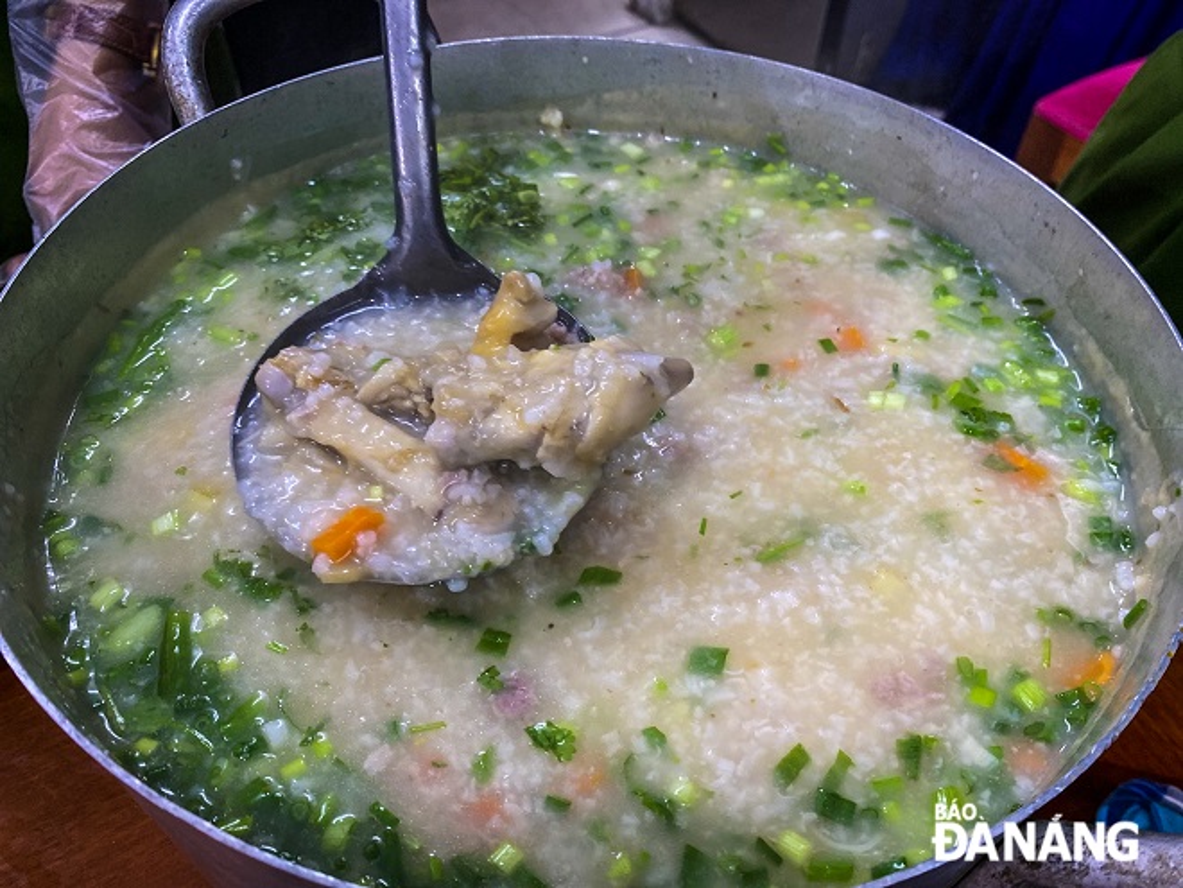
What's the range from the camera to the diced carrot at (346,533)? 37.2 cm
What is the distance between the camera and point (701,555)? 40.2 cm
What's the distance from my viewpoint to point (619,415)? 36.9 cm
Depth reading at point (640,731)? 36.6 cm
